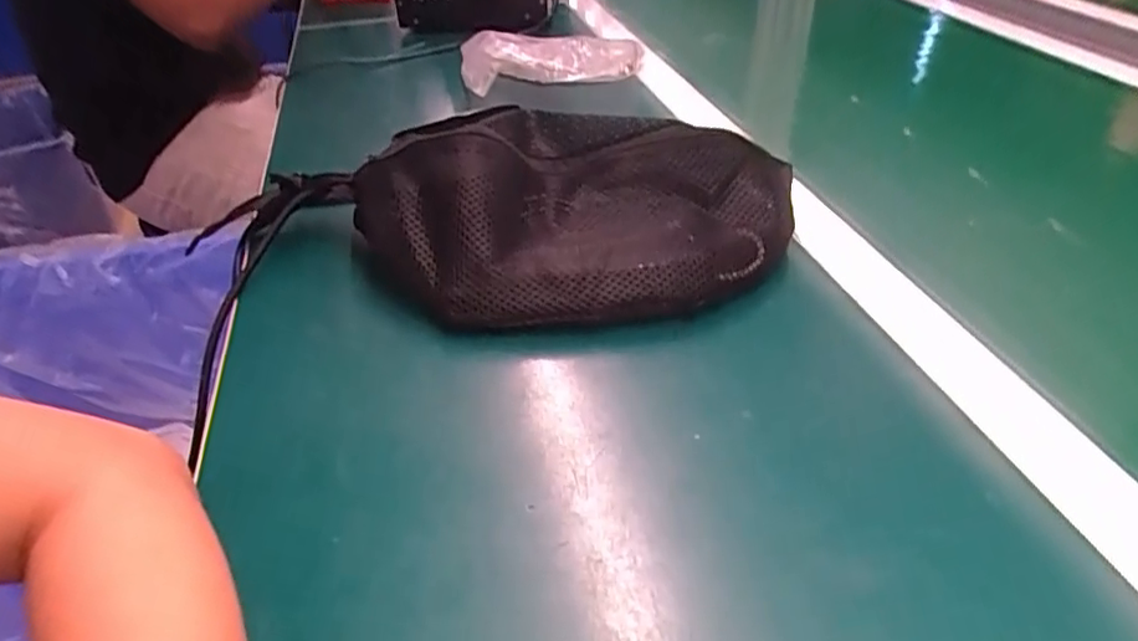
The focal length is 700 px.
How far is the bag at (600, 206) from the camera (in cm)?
42.5
